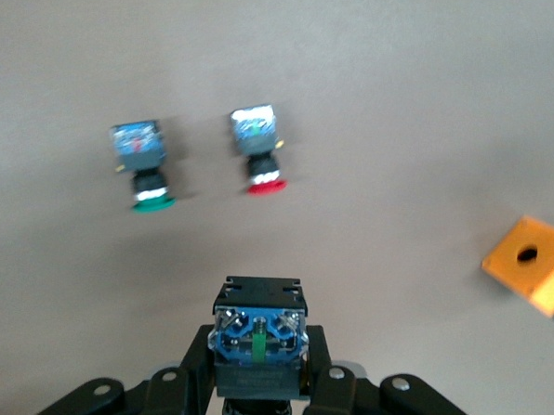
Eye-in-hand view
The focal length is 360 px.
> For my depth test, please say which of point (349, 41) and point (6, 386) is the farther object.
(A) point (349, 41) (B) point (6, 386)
(B) point (6, 386)
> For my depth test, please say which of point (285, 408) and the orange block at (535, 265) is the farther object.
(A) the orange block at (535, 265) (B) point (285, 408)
(A) the orange block at (535, 265)
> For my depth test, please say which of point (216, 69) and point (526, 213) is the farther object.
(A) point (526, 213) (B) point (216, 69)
(A) point (526, 213)
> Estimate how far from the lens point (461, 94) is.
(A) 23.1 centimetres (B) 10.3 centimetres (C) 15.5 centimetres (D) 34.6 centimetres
(D) 34.6 centimetres
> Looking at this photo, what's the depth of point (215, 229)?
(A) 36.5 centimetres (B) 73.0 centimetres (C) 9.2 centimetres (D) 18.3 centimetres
(A) 36.5 centimetres
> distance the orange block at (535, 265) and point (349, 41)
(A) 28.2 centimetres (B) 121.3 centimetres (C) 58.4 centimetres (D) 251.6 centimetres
(A) 28.2 centimetres
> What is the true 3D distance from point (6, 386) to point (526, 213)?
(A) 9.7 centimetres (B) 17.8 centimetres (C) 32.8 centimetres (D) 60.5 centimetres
(D) 60.5 centimetres
